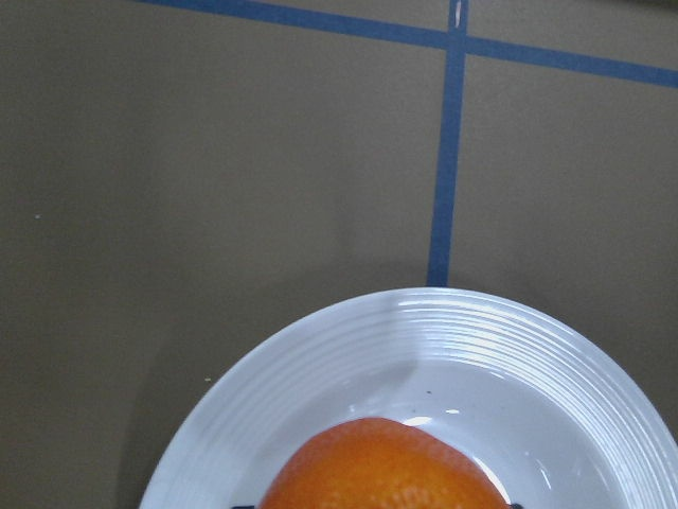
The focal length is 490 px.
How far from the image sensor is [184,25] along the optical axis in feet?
0.781

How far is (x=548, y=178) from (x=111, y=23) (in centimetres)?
22.5

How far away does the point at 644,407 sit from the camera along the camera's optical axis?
195 millimetres

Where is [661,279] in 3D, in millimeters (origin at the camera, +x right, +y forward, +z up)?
(159, 243, -11)

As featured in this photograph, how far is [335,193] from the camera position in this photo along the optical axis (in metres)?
0.232

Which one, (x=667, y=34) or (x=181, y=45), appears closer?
(x=181, y=45)

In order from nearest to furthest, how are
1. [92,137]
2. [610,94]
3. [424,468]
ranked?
[424,468], [92,137], [610,94]

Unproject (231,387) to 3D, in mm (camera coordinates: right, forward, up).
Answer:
(-39, 177, -47)

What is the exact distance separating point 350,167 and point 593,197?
12.3cm

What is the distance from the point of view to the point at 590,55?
258mm

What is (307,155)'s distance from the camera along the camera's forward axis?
0.234 m

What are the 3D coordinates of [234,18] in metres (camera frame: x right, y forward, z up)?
(-0.051, 0.241, 0.117)

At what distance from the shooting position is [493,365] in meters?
0.195

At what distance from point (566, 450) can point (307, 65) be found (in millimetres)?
207

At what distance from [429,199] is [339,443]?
124mm

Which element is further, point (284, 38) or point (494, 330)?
point (284, 38)

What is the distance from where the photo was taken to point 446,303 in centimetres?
19.2

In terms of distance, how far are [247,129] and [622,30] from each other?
0.207 meters

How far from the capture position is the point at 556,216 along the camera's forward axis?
24.2 cm

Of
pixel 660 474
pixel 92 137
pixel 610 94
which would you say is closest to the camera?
pixel 660 474

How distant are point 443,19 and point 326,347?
0.179 metres

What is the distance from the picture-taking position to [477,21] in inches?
10.01

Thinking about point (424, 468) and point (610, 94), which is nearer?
point (424, 468)
